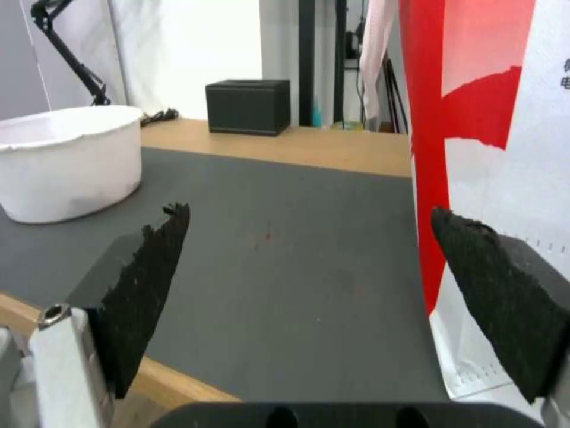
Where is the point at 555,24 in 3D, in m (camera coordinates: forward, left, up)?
(0.143, -0.131, 0.071)

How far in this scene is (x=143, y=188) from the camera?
0.519 meters

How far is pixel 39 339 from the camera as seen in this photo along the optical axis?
0.210 feet

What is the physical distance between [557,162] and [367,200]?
0.306 metres

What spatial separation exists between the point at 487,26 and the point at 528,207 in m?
0.080

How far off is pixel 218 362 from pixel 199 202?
26.6 centimetres

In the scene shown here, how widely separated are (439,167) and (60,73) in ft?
4.430

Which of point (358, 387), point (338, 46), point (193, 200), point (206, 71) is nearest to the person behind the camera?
point (358, 387)

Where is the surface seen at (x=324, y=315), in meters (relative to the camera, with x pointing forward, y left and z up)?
(0.280, -0.035, -0.072)

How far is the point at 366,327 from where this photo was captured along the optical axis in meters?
0.265

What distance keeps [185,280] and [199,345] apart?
83mm

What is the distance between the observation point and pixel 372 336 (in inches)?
10.16

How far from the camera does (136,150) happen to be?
0.478 metres

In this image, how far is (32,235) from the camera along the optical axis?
0.404 metres

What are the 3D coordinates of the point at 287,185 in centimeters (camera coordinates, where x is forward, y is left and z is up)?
(51.0, 0.0, 3.9)

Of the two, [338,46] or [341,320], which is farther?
[338,46]

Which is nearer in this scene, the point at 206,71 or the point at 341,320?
the point at 341,320

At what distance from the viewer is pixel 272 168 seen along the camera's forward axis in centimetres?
57.9

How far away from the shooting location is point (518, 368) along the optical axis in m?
0.083

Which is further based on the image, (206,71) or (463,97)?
(206,71)

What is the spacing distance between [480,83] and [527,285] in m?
0.124

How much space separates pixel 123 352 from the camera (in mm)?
80

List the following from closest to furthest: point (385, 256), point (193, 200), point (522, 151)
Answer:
point (522, 151) < point (385, 256) < point (193, 200)
